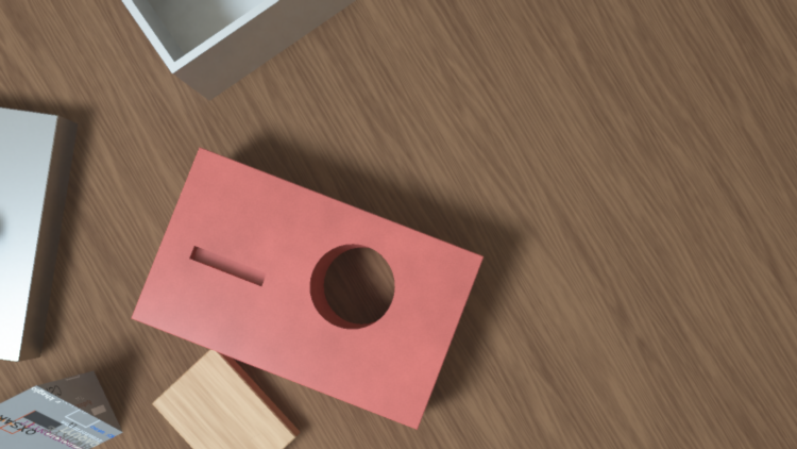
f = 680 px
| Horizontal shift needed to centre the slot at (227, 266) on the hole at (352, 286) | 7.9 cm |
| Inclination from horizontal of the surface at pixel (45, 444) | 54° |
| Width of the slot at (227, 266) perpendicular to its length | 0.9 cm |
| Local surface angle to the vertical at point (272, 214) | 90° |
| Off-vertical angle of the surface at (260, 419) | 90° |
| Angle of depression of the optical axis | 84° |
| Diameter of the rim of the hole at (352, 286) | 5.3 cm |
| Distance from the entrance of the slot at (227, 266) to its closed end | 0.7 cm |
